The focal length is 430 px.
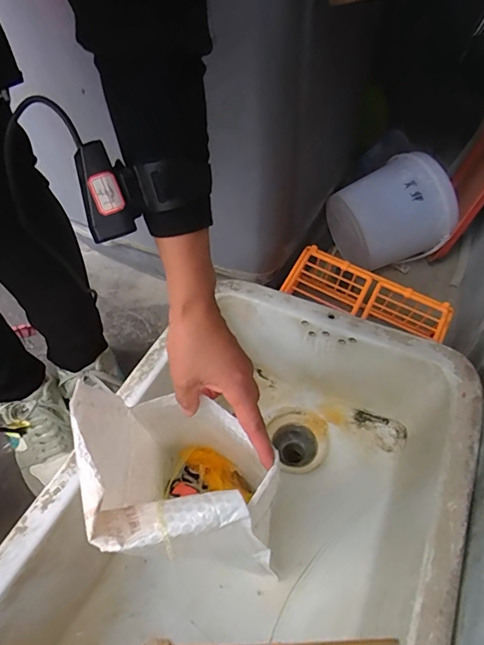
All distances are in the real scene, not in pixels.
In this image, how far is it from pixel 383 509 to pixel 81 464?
0.437 m

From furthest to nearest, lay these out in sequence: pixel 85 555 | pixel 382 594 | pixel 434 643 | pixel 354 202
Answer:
pixel 354 202, pixel 382 594, pixel 85 555, pixel 434 643

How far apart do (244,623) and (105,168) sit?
0.516 meters

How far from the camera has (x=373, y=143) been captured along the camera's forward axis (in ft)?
3.390

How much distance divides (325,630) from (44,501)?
34.7 centimetres

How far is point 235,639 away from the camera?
0.497 metres

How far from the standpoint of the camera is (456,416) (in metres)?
0.502

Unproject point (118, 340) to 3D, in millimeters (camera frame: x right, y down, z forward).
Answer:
(-237, 34, 826)

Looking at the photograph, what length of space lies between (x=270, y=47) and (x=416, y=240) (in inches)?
17.52

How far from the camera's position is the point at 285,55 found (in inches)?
20.29

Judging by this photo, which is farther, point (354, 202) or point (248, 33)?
point (354, 202)

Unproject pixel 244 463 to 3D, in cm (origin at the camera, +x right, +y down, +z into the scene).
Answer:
(0.3, 15.5, 47.5)

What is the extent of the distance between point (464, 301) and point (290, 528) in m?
0.567

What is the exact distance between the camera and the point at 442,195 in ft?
2.532

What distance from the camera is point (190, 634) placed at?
498mm

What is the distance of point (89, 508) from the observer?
0.312 metres

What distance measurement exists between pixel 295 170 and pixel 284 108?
0.338 ft

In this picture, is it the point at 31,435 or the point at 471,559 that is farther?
the point at 31,435

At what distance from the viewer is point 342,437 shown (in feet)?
2.167

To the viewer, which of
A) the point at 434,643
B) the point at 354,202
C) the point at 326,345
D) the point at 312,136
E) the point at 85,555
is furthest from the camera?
the point at 354,202

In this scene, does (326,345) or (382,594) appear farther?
(326,345)

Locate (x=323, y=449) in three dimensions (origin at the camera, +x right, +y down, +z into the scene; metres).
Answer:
(0.126, 0.196, 0.662)

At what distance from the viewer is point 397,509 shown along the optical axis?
1.909ft
